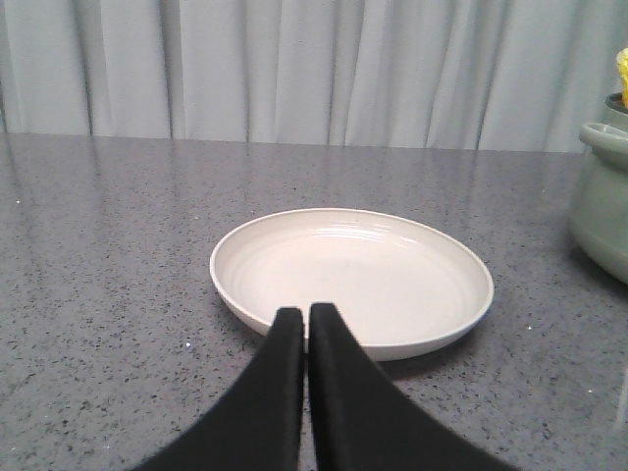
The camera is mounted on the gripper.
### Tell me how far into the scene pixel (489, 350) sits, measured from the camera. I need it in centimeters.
31.2 cm

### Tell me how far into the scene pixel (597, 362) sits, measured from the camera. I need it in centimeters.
30.6 cm

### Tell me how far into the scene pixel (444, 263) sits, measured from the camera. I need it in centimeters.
38.4 cm

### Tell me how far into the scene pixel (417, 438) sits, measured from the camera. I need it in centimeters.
6.5 cm

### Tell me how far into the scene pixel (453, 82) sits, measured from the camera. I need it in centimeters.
74.7 cm

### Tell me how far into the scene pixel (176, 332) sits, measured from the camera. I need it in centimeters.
31.8 cm

